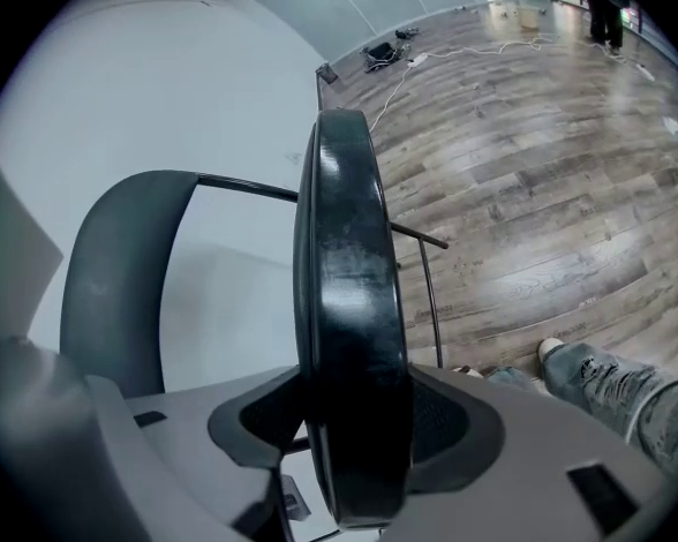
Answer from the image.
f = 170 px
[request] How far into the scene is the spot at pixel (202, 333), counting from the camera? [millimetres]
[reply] Close to 339 mm.
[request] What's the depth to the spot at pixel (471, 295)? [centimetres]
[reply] The camera is 51.9 cm from the spot at pixel (471, 295).
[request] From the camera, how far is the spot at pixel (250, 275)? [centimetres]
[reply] The spot at pixel (250, 275) sits about 49.1 cm away.
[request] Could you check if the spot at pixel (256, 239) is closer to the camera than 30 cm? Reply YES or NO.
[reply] NO.
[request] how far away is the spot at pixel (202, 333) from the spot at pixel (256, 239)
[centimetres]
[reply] About 32.6 cm, straight-line.
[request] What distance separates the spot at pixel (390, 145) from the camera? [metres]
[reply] It's roughly 0.863 m from the lens.
